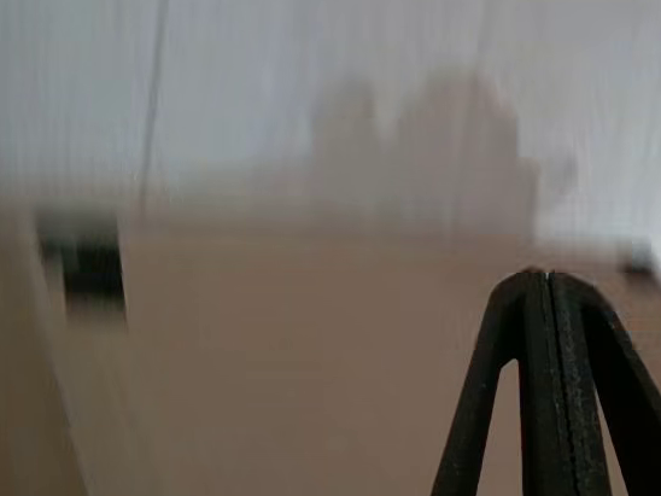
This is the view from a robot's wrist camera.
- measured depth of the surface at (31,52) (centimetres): 36.9
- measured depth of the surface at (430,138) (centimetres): 48.2
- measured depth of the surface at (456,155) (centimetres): 49.3
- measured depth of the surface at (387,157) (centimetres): 46.8
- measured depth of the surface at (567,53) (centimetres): 51.9
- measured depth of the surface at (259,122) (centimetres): 42.7
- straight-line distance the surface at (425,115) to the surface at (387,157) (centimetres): 3.6
